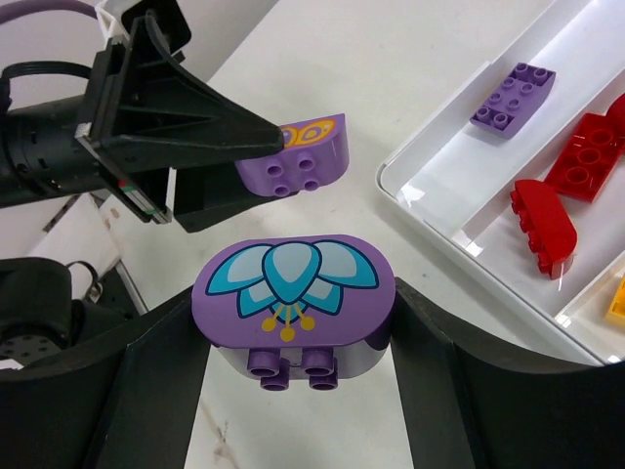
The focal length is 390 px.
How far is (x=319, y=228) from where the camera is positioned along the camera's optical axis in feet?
1.210

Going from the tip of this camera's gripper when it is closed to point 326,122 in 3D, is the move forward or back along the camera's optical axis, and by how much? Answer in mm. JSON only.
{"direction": "forward", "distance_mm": 46}

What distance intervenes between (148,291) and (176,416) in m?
0.379

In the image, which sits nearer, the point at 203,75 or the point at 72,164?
the point at 72,164

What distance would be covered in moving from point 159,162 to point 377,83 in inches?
11.60

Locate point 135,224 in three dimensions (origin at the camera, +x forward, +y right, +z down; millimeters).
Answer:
(521, -243, -18)

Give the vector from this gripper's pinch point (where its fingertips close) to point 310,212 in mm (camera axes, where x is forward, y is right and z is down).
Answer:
(233, 1, -44)

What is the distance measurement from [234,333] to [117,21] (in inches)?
9.11

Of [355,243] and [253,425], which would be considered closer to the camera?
[355,243]

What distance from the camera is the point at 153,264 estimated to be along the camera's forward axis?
466 millimetres

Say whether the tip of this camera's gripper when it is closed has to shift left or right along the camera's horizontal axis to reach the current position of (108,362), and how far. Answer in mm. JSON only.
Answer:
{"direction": "left", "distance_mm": 34}

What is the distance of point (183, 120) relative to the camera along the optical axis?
0.194m

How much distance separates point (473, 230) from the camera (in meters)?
0.277

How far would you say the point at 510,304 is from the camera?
249 millimetres

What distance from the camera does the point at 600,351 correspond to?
8.88 inches

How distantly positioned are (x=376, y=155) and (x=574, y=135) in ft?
0.532

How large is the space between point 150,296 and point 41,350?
0.127 m

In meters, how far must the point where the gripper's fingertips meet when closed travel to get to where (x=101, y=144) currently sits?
0.116

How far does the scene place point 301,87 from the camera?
0.471 meters

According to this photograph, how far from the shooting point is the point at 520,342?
0.251m

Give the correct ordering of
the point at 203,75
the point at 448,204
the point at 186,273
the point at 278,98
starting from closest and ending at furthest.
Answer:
the point at 448,204
the point at 186,273
the point at 278,98
the point at 203,75

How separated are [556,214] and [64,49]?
2.020ft

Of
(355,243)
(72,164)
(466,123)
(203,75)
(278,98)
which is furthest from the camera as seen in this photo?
(203,75)

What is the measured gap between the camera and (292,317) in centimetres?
10.8

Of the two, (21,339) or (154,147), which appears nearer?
(154,147)

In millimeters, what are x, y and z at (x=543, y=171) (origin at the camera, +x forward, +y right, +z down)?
(275, 165, -47)

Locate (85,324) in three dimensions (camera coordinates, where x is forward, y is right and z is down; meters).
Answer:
(0.372, -0.223, 0.085)
